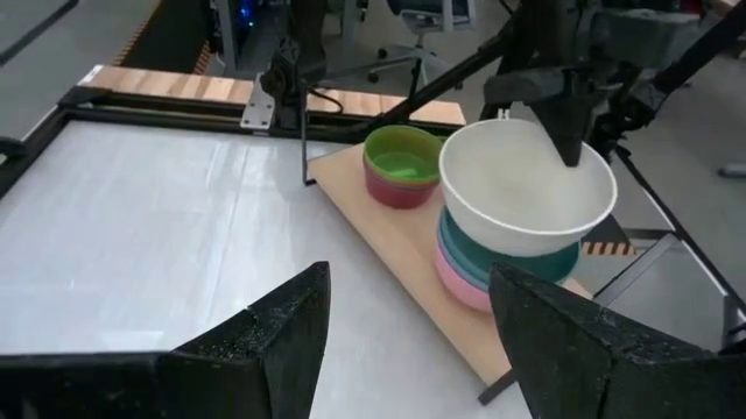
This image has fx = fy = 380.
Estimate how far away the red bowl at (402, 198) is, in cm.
54.6
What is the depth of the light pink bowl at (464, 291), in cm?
42.2
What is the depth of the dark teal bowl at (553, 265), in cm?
38.6
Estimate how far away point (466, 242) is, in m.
0.384
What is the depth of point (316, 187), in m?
0.631
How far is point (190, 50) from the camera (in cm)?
260.4
